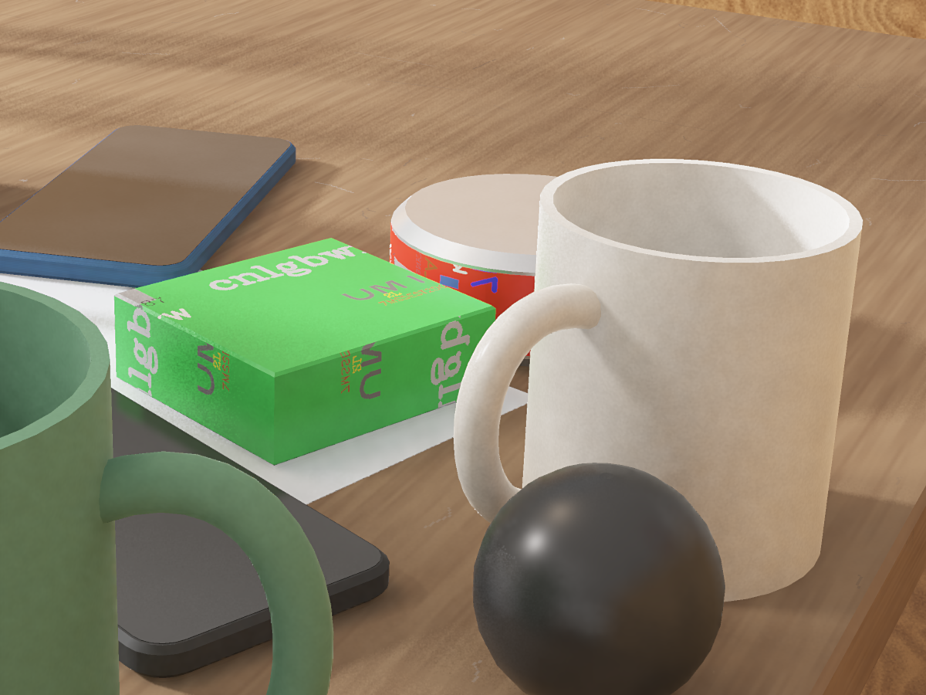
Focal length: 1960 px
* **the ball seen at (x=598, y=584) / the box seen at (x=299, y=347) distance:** 6.3 in
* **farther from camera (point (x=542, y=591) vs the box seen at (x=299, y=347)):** the box seen at (x=299, y=347)
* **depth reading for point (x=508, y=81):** 34.6 in
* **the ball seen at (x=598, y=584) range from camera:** 14.9 in
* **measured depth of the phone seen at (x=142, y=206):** 26.4 in
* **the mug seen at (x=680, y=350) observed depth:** 16.9 in
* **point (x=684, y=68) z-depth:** 36.0 in
